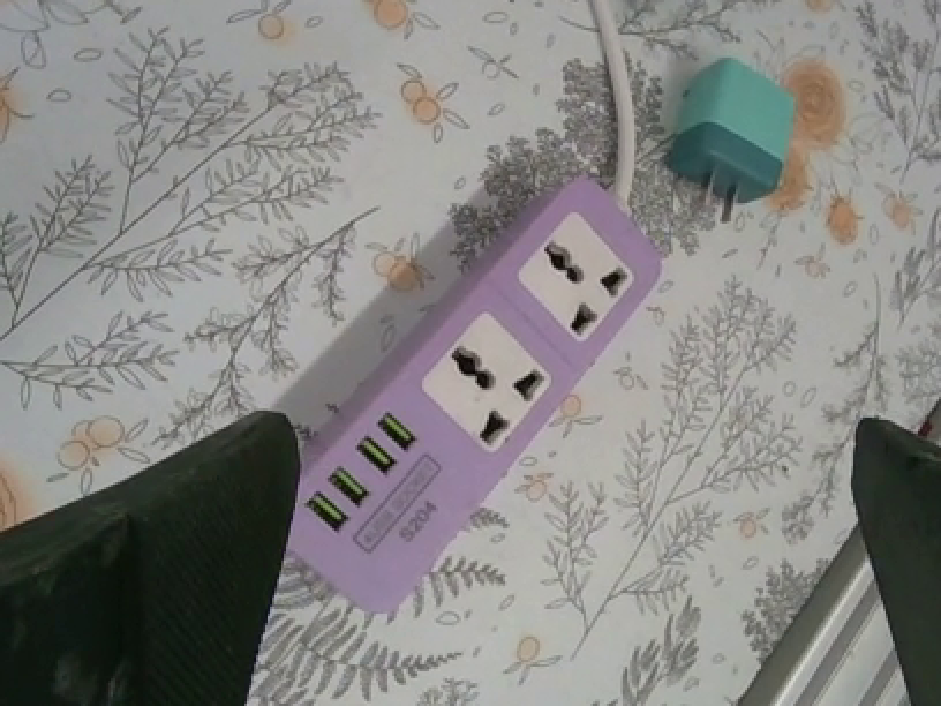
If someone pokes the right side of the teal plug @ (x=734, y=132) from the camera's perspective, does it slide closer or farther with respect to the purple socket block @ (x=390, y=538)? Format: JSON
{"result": "closer"}
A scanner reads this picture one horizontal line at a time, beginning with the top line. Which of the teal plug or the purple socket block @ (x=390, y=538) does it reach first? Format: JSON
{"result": "the teal plug"}
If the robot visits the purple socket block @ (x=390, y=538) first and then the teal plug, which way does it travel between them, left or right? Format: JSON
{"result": "right"}
